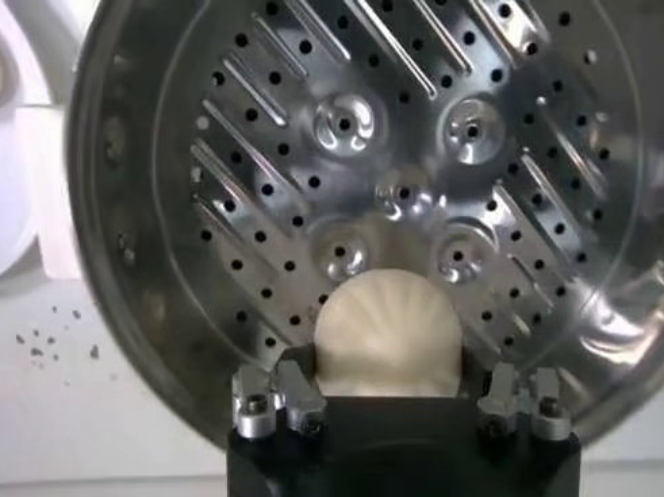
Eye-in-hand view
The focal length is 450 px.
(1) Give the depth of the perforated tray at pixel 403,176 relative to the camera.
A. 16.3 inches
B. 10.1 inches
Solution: B.
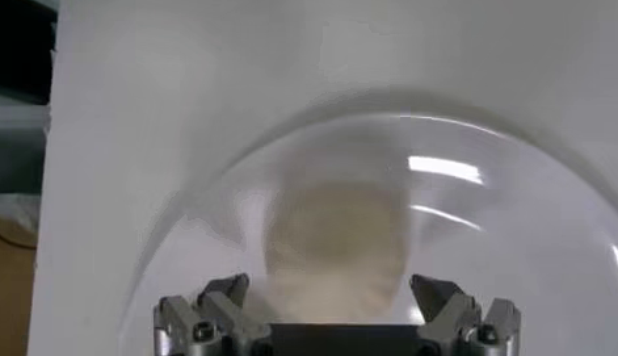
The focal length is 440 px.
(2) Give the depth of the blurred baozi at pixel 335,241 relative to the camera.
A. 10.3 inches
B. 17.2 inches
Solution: A.
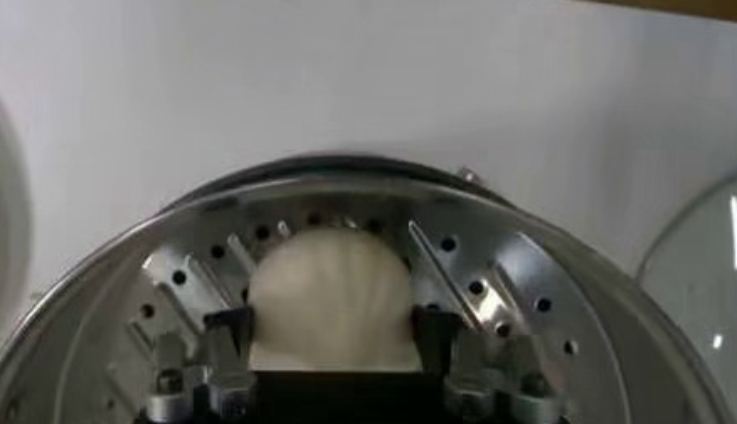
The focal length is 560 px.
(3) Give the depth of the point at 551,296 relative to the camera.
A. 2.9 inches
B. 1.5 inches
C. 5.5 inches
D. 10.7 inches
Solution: D.
